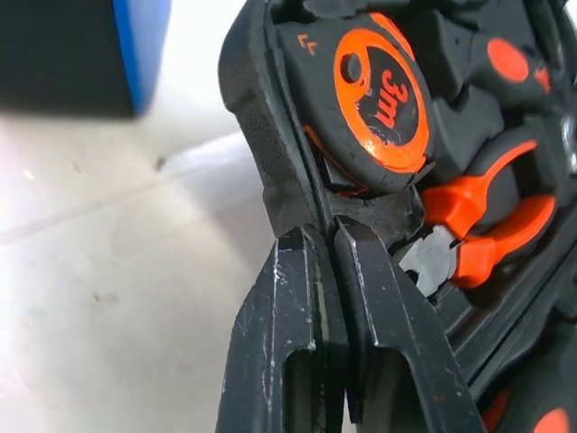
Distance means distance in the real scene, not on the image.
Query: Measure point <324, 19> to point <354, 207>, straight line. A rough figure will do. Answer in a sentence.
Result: The distance of point <324, 19> from point <354, 207> is about 6 cm.
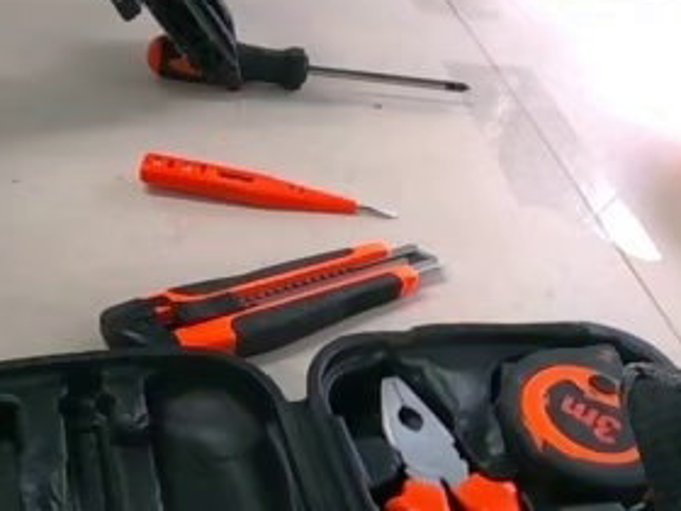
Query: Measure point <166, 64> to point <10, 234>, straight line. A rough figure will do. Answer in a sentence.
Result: The distance of point <166, 64> from point <10, 234> is about 16 cm.
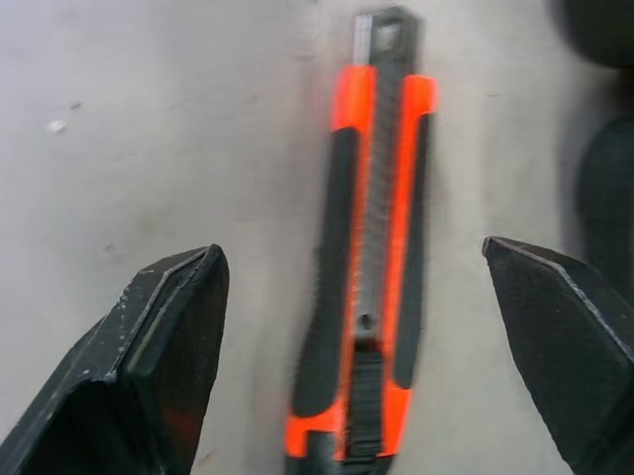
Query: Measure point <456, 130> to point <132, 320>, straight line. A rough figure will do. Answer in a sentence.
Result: The distance of point <456, 130> from point <132, 320> is about 10 cm.
